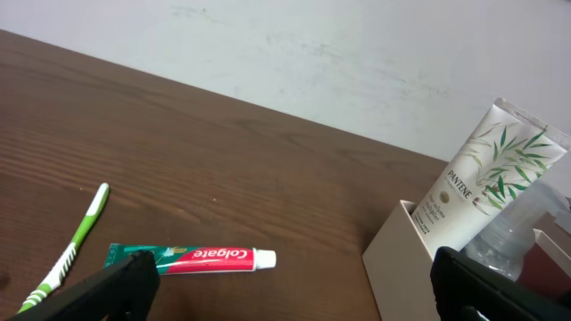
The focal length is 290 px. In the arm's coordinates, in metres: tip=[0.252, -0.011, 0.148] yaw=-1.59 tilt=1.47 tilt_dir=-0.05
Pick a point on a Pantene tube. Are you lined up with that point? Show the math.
Pantene tube: pixel (512, 147)
Going straight down, the gripper lands: below the picture
Offset right in the picture ~ 0.164 m
Offset up in the picture ~ 0.121 m
Picture right, in the arm's axes = (cos(yaw), sin(yaw)) = (cos(-1.59), sin(-1.59)) = (-0.019, -1.000)
Picture up, in the arm's axes = (-sin(yaw), cos(yaw)) = (1.000, -0.019)
Move = offset right * picture right + offset up * picture up = 0.164 * (-0.019, -1.000) + 0.121 * (1.000, -0.019) = (0.118, -0.166) m
Goal = tip + move = (0.252, -0.011) + (0.118, -0.166) = (0.370, -0.177) m
Distance to move = sqrt(0.118**2 + (-0.166)**2) = 0.204 m
Lined up (within 0.02 m)? 0.204 >= 0.02, so no
